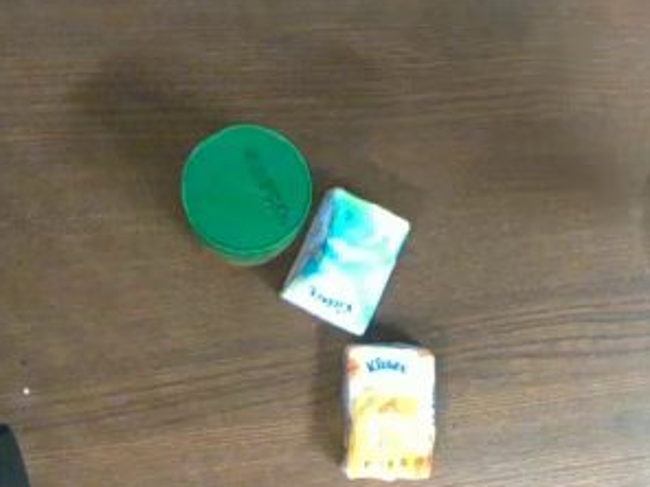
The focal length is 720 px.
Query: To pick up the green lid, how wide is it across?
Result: about 64 millimeters
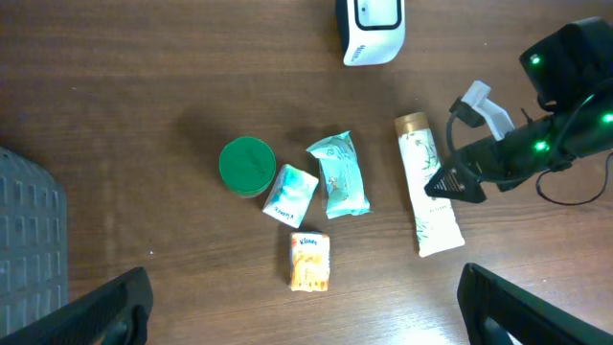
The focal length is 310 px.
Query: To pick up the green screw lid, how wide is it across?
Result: about 65 millimeters
